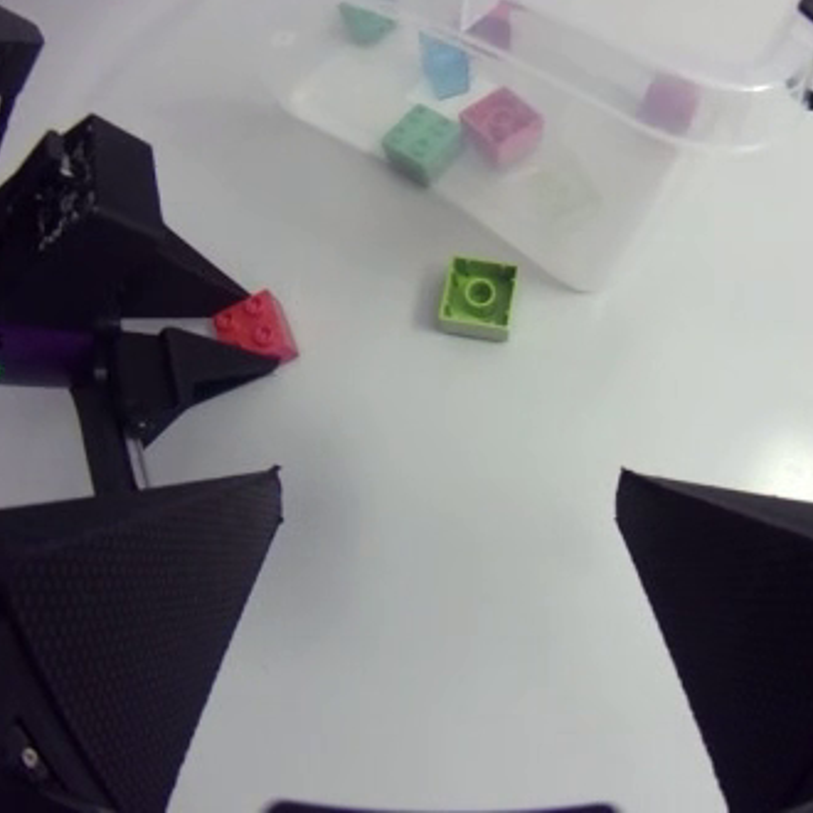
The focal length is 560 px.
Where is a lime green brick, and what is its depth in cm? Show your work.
Position in the image: (481, 282)
Edges: (471, 337), (483, 261)
Span in pixels = √((483 - 471)² + (337 - 261)²) = 77 px
Actual span ≈ 3.7 cm
Distance from the camera = focal length × actual span / span in pixels = 560 × 3.7 / 77 = 26.9 cm
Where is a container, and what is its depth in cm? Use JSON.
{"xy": [651, 38], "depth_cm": 31.8}
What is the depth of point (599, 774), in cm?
19.8
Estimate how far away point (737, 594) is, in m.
0.06
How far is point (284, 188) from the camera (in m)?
0.30
